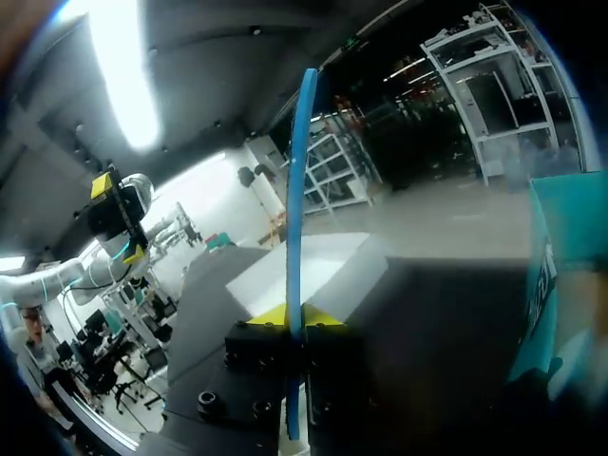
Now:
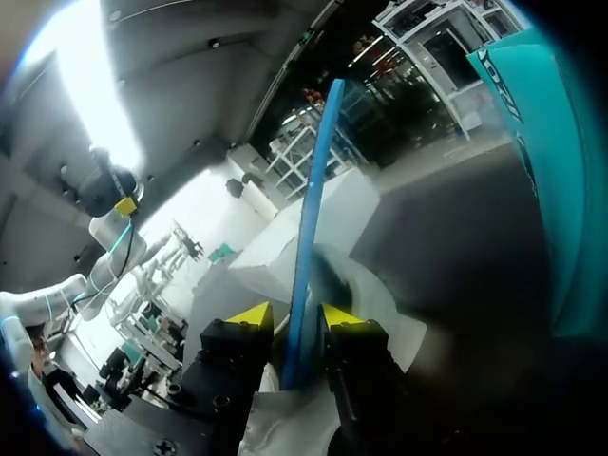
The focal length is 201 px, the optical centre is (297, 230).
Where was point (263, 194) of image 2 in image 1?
[272, 188]
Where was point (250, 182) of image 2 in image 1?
[262, 174]
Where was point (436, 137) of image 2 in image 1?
[455, 172]
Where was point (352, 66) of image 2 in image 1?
[388, 80]
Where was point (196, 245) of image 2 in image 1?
[196, 235]
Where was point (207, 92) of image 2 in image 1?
[238, 77]
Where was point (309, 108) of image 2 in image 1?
[335, 113]
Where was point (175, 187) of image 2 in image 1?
[187, 164]
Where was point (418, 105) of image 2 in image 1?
[445, 137]
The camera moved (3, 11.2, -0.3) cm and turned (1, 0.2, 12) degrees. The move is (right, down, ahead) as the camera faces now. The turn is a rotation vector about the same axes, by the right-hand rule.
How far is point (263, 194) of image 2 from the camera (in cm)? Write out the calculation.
Match in image 1: (272, 188)
Lens distortion: small
Without the rotation = (272, 188) rotated by (-1, -0.2, -12) degrees = (264, 198)
Parallax in y = 198 - 194 = 4 px, too small to triangulate
Depth by eye ≈ 513.5 cm
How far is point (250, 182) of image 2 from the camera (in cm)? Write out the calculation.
Match in image 1: (262, 174)
Lens distortion: small
Without the rotation = (262, 174) rotated by (-1, -0.2, -12) degrees = (251, 186)
Parallax in y = 186 - 182 = 4 px, too small to triangulate
Depth by eye ≈ 501.0 cm
